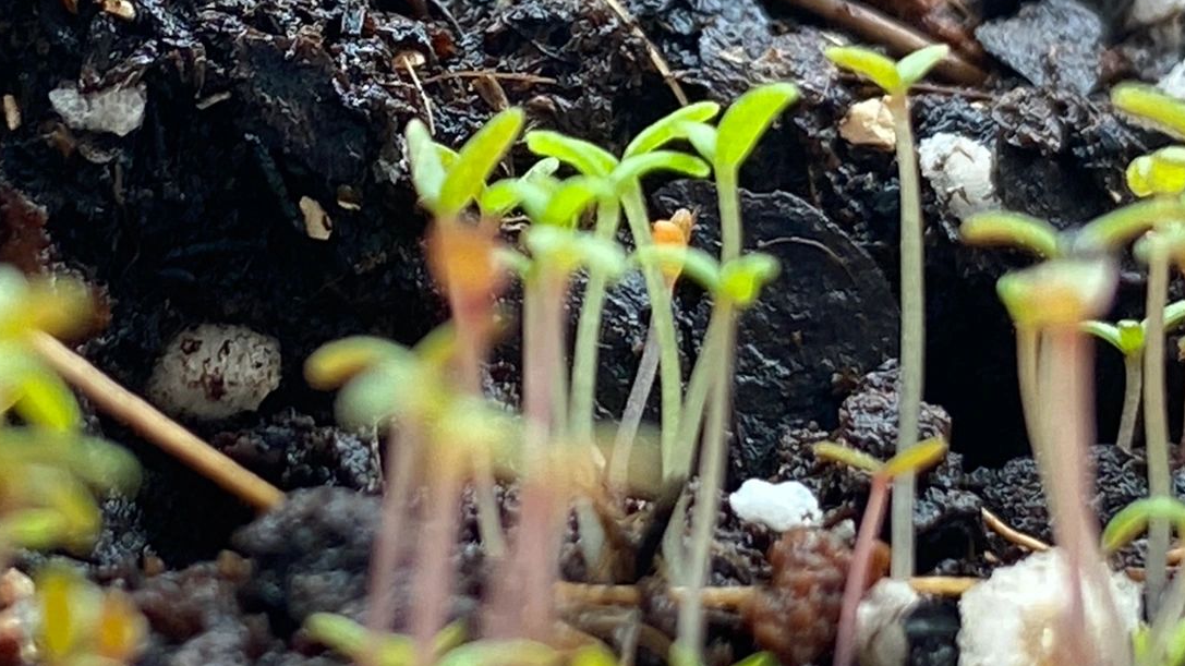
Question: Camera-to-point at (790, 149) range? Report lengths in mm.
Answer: 116 mm

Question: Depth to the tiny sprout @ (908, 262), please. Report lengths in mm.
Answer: 98 mm

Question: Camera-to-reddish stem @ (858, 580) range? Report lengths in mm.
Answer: 95 mm

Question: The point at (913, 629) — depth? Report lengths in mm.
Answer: 95 mm

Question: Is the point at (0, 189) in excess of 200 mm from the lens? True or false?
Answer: false

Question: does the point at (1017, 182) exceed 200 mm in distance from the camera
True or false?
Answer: false

